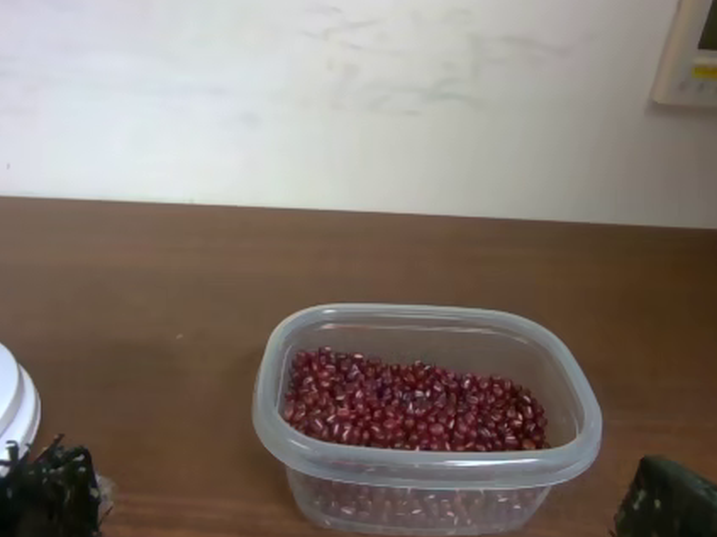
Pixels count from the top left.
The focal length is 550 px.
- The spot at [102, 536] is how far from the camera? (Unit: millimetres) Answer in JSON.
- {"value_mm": 265}
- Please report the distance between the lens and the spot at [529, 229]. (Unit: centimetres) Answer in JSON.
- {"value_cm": 61.5}
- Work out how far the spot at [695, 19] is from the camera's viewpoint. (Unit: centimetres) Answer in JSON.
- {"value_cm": 52.5}
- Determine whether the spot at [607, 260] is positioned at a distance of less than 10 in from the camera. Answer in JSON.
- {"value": false}
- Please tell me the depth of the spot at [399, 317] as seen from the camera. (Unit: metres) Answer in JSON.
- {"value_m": 0.318}
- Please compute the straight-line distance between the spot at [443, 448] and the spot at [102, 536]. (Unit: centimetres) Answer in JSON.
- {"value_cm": 17.1}
